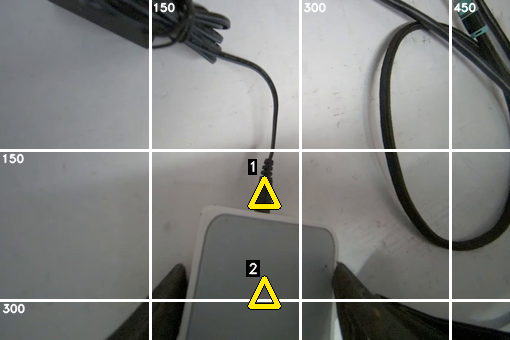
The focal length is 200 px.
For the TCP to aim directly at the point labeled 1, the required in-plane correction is 0.4 centimeters to the right and 2.7 centimeters up.
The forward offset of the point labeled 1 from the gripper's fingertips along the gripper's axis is 2.5 centimeters.
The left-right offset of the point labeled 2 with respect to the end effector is 0.3 centimeters to the right.
